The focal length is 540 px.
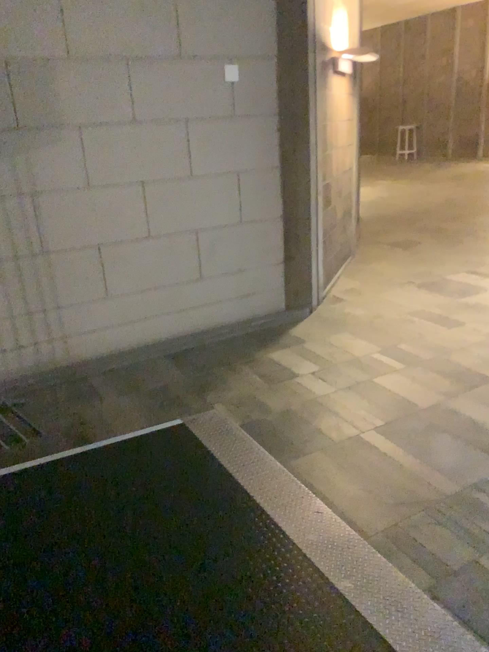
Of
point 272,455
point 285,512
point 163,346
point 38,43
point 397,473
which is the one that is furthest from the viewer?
point 163,346

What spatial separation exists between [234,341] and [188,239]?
0.87m

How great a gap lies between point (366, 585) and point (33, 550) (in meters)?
1.28

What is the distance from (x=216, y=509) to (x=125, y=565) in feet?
1.51

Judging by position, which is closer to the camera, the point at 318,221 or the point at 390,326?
the point at 390,326

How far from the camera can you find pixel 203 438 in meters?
2.91

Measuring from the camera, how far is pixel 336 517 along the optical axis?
2285mm

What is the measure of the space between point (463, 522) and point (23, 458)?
2146mm

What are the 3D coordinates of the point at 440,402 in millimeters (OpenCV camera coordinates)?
(1146, 486, 3139)

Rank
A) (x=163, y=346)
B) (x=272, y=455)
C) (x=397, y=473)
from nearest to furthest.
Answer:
(x=397, y=473) < (x=272, y=455) < (x=163, y=346)

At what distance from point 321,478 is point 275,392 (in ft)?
2.98

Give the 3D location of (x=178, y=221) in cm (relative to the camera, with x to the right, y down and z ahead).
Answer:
(-50, -74, 411)

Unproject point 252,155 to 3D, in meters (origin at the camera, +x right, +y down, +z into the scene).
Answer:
(0.07, -1.29, 4.27)

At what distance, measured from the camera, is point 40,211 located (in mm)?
3596

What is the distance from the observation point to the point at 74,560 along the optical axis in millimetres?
2059

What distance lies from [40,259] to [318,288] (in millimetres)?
2412

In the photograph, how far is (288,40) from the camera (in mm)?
4090

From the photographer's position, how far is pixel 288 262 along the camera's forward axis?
469 cm

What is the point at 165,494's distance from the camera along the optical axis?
245 centimetres

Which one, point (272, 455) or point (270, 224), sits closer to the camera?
point (272, 455)

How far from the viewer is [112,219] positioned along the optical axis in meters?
3.85

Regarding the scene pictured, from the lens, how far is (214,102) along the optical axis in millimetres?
3996
